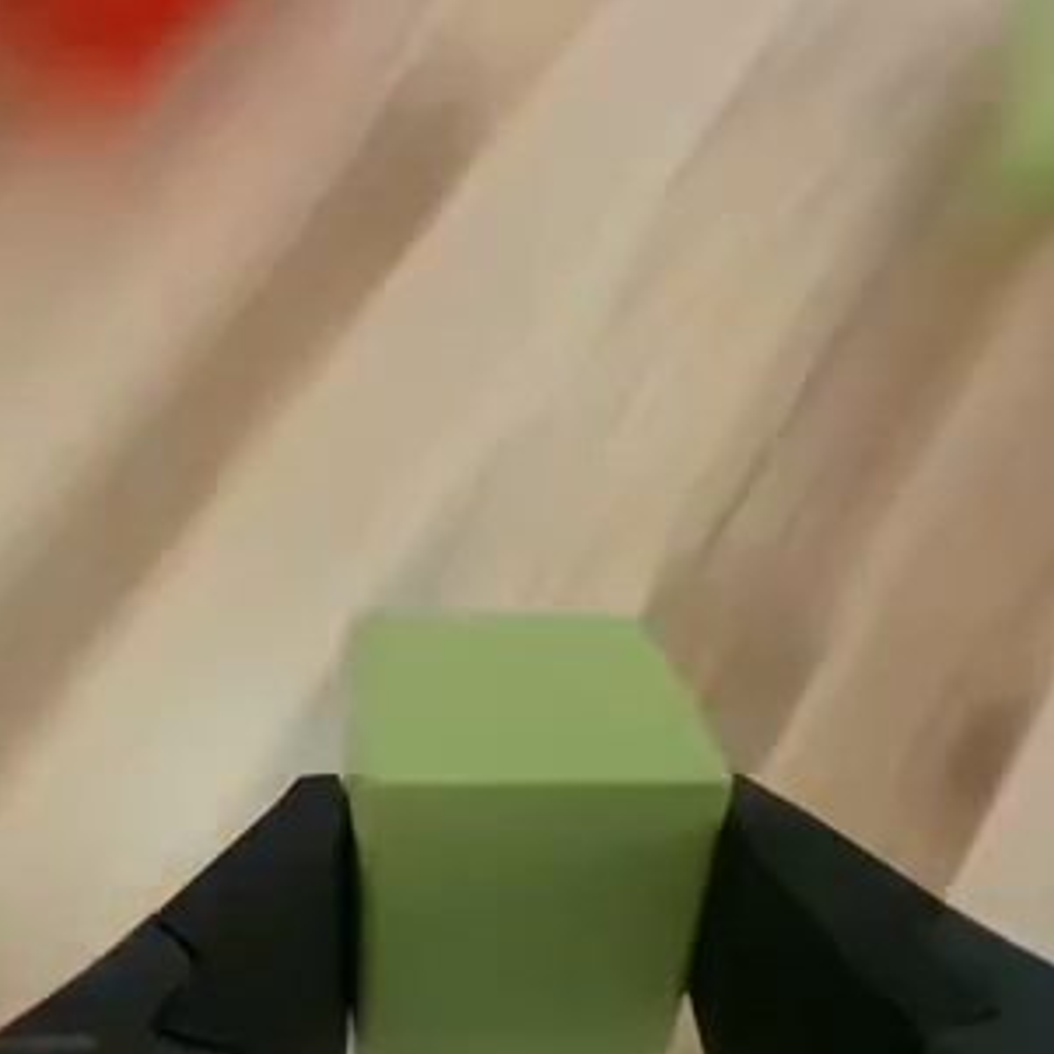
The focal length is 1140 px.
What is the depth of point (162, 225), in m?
0.272
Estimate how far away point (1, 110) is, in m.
0.282
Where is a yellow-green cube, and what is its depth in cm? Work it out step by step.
Pixel: (530, 831)
Edge pixels: (355, 840), (716, 840)
Apparent size = 716 - 355 = 361 px
True size: about 2.9 cm
Distance from the camera = focal length * true size / apparent size = 1140 * 2.9 / 361 = 9.2 cm
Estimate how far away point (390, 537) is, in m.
0.248
